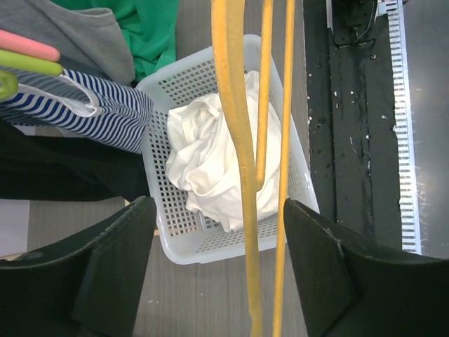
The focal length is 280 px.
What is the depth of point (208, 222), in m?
0.56
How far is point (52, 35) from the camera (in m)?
0.37
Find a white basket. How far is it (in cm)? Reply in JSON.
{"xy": [192, 239], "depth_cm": 51.4}
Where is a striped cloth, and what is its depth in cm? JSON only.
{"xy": [103, 121], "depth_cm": 35.8}
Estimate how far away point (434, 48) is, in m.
0.47
